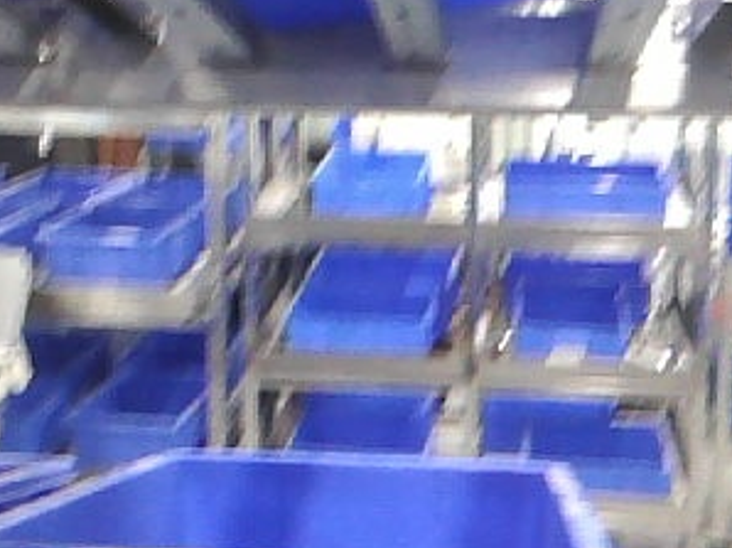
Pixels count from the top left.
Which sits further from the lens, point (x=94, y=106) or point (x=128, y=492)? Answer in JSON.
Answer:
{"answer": "point (x=94, y=106)"}
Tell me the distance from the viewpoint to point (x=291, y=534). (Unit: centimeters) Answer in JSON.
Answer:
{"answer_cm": 96.3}
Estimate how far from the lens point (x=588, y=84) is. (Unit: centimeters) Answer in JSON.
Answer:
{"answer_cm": 100.5}
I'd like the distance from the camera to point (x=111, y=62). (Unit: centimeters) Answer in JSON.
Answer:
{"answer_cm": 104.1}
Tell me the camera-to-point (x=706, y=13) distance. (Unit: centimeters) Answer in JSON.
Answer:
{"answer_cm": 93.0}
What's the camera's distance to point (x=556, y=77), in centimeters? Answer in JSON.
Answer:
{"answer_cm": 100.6}
